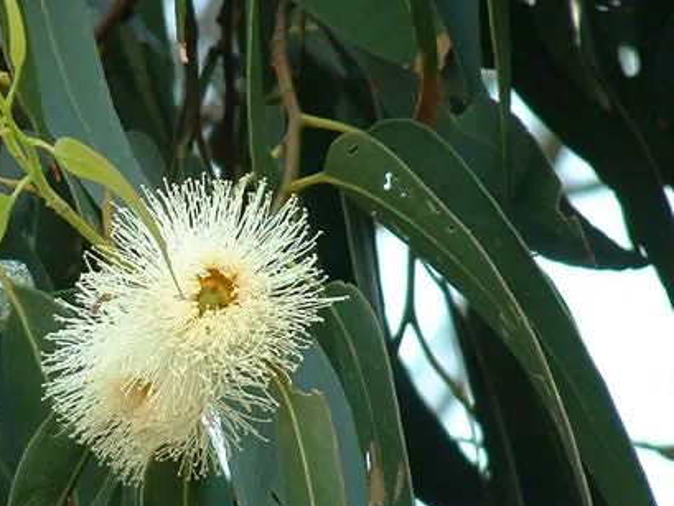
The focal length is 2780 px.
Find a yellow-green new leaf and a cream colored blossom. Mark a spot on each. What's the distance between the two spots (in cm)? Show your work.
Yellow-green new leaf: pixel (7, 0), depth ≈ 42.4 cm
Cream colored blossom: pixel (183, 327), depth ≈ 45.6 cm
Gap in the image plane ≈ 5.8 cm
Depth gap = 45.6 - 42.4 = 3.2 cm
Total distance = sqrt(gap in the image plane^2 + depth gap^2) = sqrt(5.8^2 + 3.2^2) = 6.6 cm
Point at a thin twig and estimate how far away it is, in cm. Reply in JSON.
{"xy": [285, 98], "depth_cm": 53.9}
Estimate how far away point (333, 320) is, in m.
0.497
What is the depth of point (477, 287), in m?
0.479
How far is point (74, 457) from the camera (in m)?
0.490
